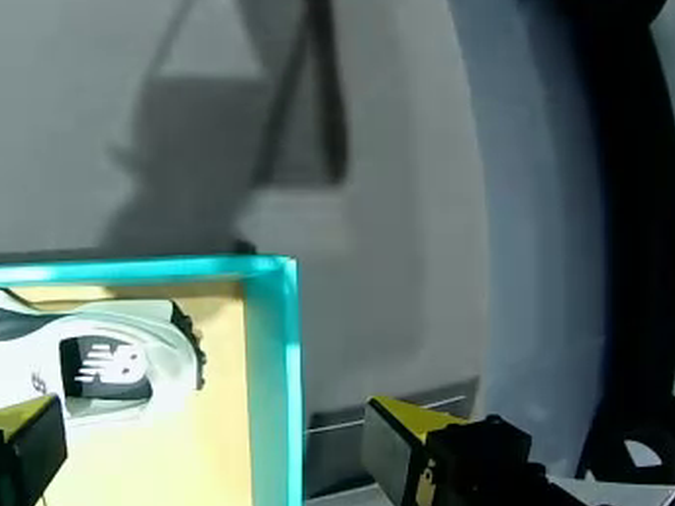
Operator: Note to self: check how much farther the spot at (442, 338) is from the camera than the spot at (95, 169). (Unit: meters) Format: JSON
Robot: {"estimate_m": 0.137}
Operator: please estimate depth for the spot at (85, 404)
(Unit: meters) Format: JSON
Robot: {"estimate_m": 0.243}
Operator: Is the spot at (118, 295) set back farther from the camera than the spot at (450, 97)? Format: JSON
Robot: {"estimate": false}
Operator: How far is the spot at (118, 295) located from the spot at (95, 169) (meters)? Format: JSON
Robot: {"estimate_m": 0.113}
Operator: Estimate how far from the lens the spot at (20, 395) is. (Unit: meters) Format: JSON
Robot: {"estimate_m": 0.201}
Operator: please estimate depth for the spot at (159, 495)
(Unit: meters) Format: JSON
Robot: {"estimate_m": 0.322}
